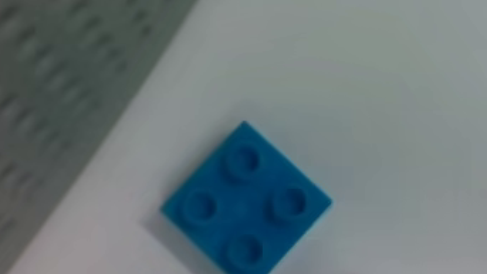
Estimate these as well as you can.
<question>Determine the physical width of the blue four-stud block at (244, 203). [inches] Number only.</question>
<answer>1.2</answer>
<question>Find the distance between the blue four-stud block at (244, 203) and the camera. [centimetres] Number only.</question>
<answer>21.6</answer>
